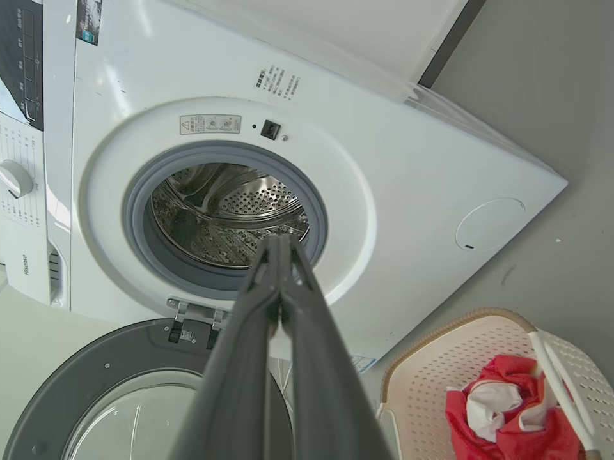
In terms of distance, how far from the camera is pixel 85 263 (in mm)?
530

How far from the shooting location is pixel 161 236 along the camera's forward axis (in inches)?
23.30

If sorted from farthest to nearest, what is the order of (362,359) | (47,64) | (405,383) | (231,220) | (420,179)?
(231,220) → (362,359) → (405,383) → (420,179) → (47,64)

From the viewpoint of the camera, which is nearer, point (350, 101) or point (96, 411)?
point (350, 101)

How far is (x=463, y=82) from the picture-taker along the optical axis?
86.5 cm

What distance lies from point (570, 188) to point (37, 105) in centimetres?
80.7

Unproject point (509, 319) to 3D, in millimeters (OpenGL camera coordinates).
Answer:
(253, -112, -418)

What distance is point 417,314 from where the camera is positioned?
0.700 metres

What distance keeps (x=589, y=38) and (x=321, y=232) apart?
23.42 inches

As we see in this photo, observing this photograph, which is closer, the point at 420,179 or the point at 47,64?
the point at 47,64

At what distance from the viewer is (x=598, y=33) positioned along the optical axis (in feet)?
1.853

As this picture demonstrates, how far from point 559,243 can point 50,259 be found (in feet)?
2.875

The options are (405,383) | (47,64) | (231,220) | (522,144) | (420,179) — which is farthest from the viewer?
(231,220)

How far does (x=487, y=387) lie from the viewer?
48.4cm

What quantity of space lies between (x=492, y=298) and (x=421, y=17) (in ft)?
2.440

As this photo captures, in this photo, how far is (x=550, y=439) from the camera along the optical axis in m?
0.406

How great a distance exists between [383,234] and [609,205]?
1.078ft

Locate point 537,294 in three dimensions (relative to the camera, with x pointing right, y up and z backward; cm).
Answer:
(38.1, -10.7, -55.4)

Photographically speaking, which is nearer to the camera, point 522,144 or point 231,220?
point 522,144

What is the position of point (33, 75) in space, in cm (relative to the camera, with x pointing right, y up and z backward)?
(-33.3, 18.9, -34.1)

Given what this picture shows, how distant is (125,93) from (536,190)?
0.610 meters

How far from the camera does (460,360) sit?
561mm

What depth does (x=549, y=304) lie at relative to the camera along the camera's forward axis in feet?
1.747
